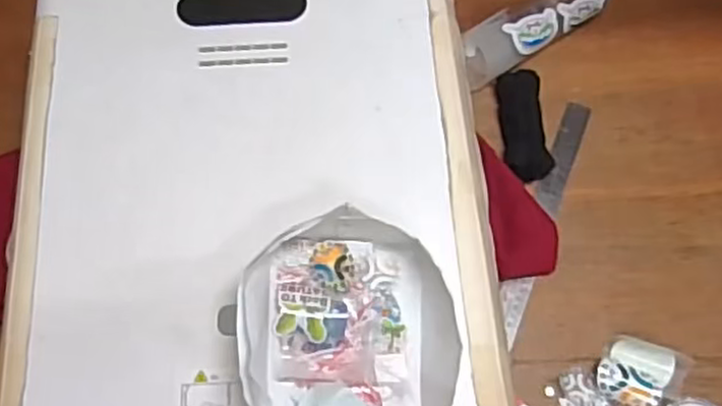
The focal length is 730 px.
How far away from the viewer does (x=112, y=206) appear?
60.1 centimetres

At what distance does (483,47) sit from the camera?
0.847 m

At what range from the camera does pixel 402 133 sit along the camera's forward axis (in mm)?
637

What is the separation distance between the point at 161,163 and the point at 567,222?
1.428 feet

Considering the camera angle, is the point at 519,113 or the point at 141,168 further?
the point at 519,113

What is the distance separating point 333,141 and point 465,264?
0.152 m

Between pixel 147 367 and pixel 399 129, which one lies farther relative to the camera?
pixel 399 129

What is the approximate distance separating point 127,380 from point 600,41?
2.237 feet

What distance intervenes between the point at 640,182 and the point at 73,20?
61.8 cm

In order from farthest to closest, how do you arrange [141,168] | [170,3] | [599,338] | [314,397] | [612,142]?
[612,142] > [599,338] > [170,3] > [141,168] > [314,397]

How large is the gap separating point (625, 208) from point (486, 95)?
0.646ft

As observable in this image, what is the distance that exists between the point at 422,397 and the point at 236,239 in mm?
192

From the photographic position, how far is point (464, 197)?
24.69 inches

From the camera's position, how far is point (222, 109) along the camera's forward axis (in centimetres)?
65.0

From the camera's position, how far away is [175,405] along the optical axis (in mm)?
549

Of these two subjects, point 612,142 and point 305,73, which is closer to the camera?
point 305,73

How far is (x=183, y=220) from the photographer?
0.604 metres

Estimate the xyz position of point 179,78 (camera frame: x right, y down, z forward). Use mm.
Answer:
(-169, -115, 656)

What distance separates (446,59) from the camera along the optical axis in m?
0.678

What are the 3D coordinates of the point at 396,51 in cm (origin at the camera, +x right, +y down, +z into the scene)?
(3.0, -14.0, 67.3)

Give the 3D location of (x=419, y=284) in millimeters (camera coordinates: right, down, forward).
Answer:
(45, 64, 590)

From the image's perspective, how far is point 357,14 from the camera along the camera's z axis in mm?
684

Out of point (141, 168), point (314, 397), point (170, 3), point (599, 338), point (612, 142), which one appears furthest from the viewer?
point (612, 142)
